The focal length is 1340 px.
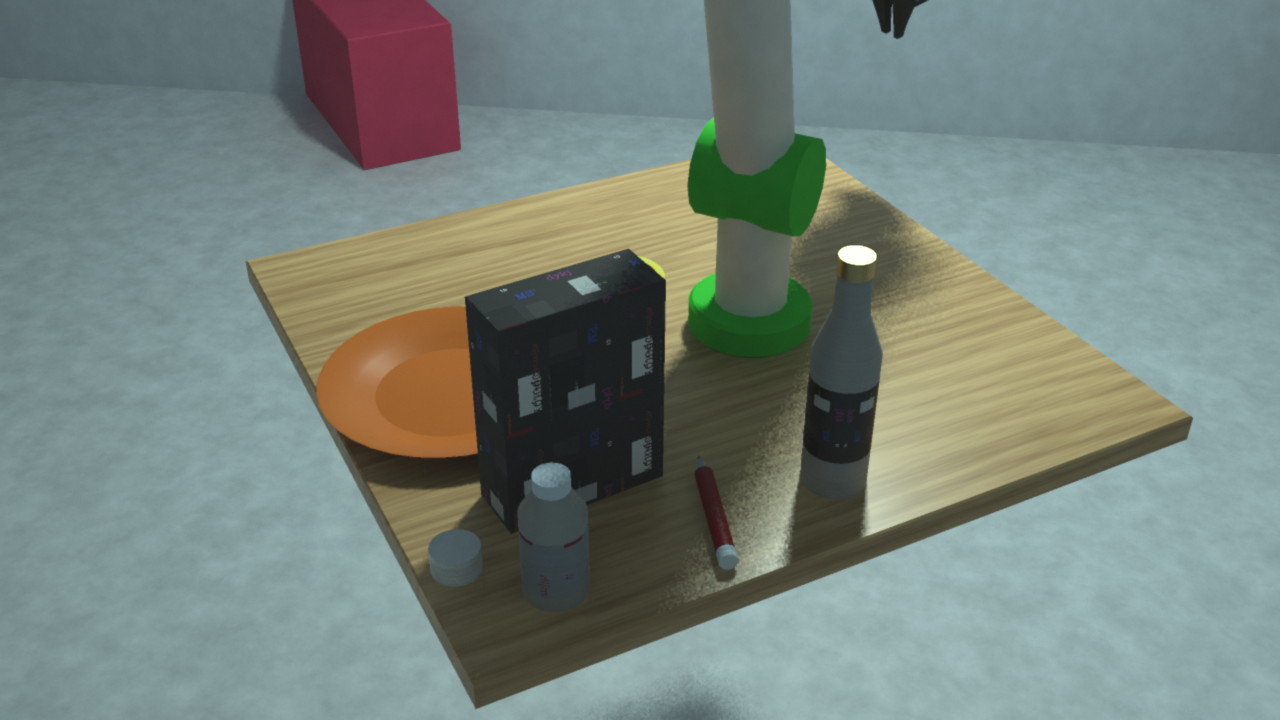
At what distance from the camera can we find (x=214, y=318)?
2.97 meters

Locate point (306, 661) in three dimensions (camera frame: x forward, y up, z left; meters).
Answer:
(2.138, -0.479, 0.530)

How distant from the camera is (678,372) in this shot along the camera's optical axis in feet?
4.42

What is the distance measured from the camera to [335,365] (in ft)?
4.34

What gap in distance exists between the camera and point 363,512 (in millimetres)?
2434

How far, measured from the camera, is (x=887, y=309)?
4.748ft

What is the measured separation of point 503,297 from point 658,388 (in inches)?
6.57

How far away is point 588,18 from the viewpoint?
3714mm

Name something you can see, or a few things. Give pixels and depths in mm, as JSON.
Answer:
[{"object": "box", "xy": [569, 379], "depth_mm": 1095}, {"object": "bottle", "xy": [843, 384], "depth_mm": 1119}]

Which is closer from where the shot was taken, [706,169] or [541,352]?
[541,352]

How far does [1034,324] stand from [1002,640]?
3.012 feet

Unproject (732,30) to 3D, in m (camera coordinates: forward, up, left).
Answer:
(1.159, 0.284, -0.080)

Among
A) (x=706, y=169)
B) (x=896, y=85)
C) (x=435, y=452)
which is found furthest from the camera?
(x=896, y=85)

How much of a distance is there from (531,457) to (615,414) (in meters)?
0.08

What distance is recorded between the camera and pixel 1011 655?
215.3 cm

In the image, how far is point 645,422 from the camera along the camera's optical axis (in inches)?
45.91

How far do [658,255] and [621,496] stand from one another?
42.7 cm

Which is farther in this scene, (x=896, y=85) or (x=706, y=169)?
(x=896, y=85)
